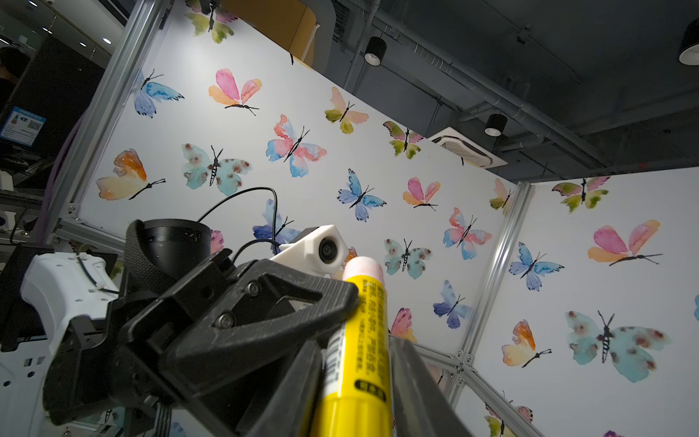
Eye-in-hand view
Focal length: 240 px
Q: fingers to the glue stick seen at 353,412 how far
Measure in millimeters.
A: Approximately 31 millimeters
